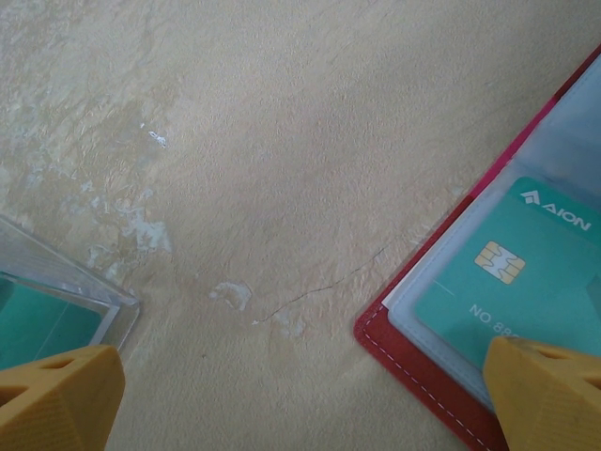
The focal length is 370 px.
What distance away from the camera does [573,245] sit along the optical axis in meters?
0.100

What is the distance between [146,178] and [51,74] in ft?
0.313

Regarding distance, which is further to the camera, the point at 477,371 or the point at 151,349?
the point at 151,349

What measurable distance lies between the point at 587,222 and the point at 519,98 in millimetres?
49

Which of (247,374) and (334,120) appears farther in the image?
(334,120)

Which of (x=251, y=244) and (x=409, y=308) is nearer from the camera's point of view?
(x=409, y=308)

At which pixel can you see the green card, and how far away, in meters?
(526, 281), 0.100 meters

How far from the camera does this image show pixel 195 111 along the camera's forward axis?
15.8 centimetres

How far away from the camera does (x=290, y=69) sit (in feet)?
0.501

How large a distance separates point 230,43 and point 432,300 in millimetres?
139

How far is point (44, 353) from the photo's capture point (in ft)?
0.382

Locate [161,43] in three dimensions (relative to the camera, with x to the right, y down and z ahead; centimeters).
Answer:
(-6.6, -8.7, 17.7)

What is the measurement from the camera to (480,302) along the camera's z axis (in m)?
0.101

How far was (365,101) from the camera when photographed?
0.139m

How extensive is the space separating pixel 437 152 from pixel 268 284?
74mm

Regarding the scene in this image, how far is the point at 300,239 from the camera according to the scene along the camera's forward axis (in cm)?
12.8

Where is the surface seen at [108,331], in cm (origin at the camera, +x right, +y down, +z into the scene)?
(-6.7, 3.9, 13.0)

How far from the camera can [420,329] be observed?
103 millimetres
